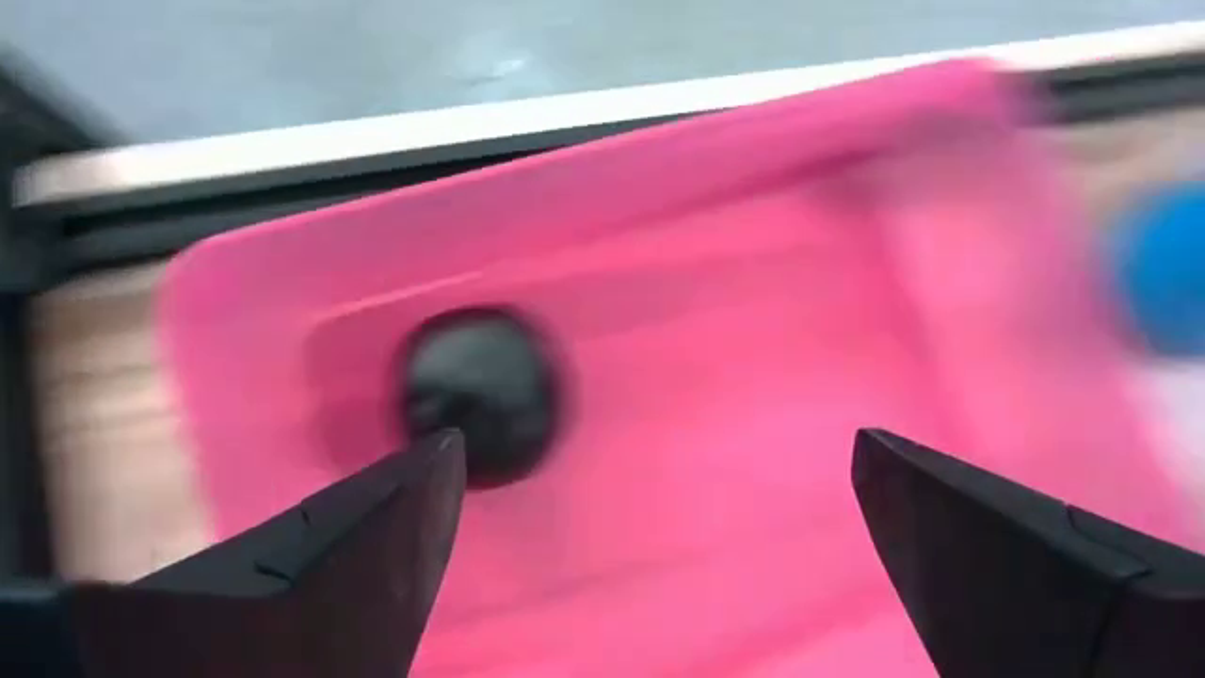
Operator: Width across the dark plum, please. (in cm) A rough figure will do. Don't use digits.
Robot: four centimetres
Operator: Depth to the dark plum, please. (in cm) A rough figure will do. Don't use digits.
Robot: sixteen centimetres
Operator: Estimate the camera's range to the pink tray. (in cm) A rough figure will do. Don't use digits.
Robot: twenty-three centimetres
